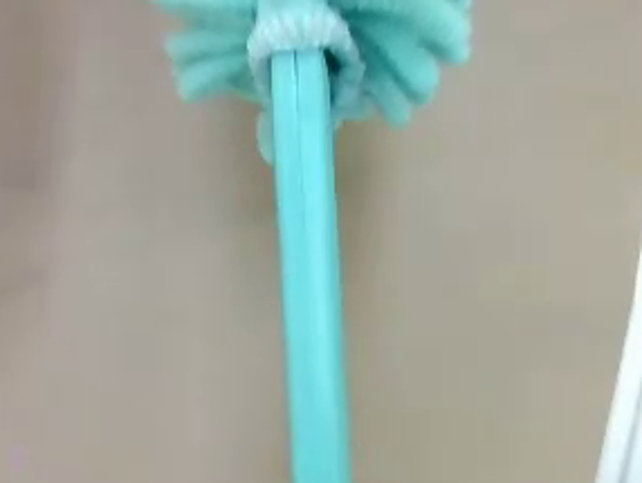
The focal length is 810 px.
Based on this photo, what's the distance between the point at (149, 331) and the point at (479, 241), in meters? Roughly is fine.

0.18 m

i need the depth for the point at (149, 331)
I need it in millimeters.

407 mm

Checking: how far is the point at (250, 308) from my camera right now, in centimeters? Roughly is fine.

41 cm

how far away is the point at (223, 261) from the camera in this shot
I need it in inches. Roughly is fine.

16 in

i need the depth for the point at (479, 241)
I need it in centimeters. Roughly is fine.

42 cm

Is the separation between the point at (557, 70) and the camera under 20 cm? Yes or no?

no

